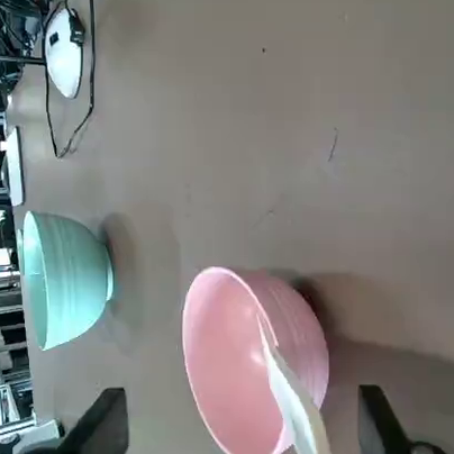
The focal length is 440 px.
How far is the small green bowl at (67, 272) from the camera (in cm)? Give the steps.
Actual size ≈ 16.4 cm
Edge pixels: (56, 216), (79, 334)
Size in pixels = √((79 - 56)² + (334 - 216)²) = 120 px
Depth = focal length × actual size / size in pixels = 440 × 16.4 / 120 = 60.1 cm
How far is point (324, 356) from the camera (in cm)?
24.5
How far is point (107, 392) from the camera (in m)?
0.137
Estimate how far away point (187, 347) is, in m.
0.307
